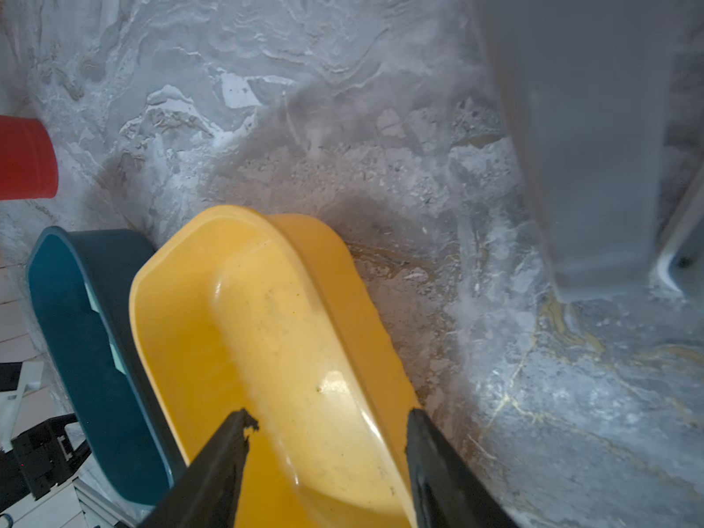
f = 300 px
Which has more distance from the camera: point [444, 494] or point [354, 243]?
point [354, 243]
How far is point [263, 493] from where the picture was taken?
roughly 8.7 inches
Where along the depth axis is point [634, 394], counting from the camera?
roughly 5.3 inches
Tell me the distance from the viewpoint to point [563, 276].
roughly 5.3 inches
